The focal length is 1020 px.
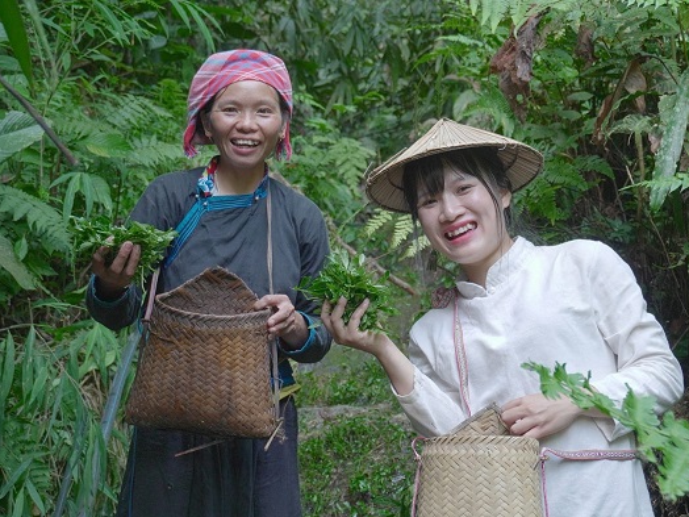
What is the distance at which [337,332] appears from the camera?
233cm

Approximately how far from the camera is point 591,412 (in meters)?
2.31

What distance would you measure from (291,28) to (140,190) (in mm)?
2055

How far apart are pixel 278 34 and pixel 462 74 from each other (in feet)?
8.37

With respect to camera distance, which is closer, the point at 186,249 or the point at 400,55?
the point at 186,249

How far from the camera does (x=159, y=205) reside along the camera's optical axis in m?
2.72

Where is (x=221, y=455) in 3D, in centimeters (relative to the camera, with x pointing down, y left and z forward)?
(51, 32, 267)

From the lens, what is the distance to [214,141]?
9.23 ft

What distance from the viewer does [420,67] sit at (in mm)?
6546

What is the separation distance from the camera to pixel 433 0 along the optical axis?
610cm

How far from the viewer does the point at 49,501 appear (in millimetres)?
3563

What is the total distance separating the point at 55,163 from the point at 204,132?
68.0 inches

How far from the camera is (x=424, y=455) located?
87.2 inches

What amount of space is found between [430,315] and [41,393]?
1.52 metres

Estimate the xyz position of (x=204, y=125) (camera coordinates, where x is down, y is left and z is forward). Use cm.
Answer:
(-37, 39, 284)

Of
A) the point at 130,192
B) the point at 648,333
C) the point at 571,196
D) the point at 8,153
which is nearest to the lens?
the point at 648,333

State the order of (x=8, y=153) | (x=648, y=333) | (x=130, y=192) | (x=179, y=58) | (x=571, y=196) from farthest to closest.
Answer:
(x=179, y=58), (x=130, y=192), (x=571, y=196), (x=8, y=153), (x=648, y=333)

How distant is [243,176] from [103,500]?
157 centimetres

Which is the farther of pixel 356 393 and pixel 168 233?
pixel 356 393

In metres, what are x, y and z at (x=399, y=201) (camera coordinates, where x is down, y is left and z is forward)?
(-0.16, -0.15, 2.81)

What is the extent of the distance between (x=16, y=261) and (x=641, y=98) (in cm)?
223

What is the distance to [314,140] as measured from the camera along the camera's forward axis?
17.5ft

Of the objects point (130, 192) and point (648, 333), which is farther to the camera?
point (130, 192)
